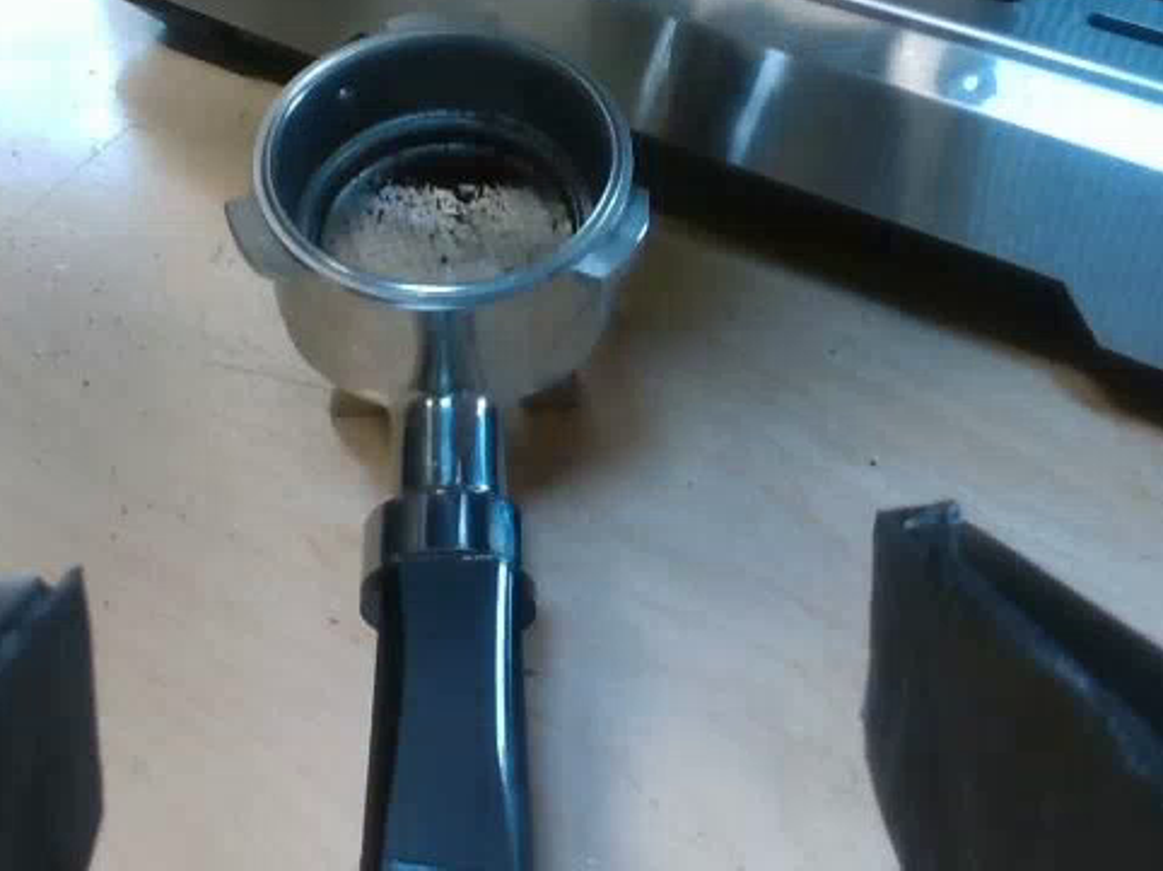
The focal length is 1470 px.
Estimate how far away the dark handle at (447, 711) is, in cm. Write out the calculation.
Actual size ≈ 2.0 cm
Opposite edges: (374, 711), (521, 712)
Apparent size = √((521 - 374)² + (712 - 711)²) = 147 px
Distance = focal length × actual size / apparent size = 1470 × 2.0 / 147 = 20.0 cm
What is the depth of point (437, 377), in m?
0.226
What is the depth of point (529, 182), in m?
0.251
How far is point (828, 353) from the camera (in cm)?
28.4
